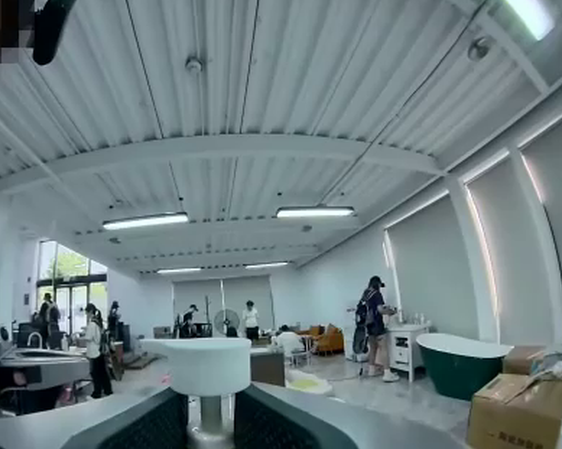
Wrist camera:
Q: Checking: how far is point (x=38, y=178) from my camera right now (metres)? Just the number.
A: 1.33
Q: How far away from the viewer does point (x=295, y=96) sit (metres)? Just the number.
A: 1.84
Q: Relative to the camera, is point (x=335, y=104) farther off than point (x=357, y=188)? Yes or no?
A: No.
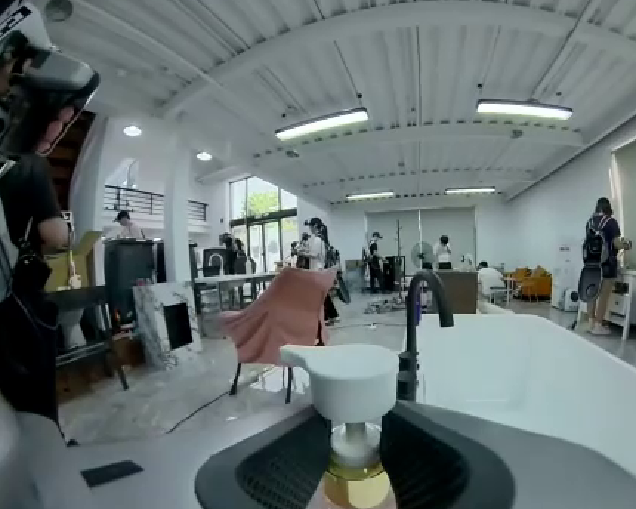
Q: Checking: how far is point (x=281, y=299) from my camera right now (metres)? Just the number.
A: 1.22
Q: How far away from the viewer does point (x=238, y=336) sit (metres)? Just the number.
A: 1.35
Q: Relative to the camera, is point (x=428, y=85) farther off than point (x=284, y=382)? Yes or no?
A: Yes.
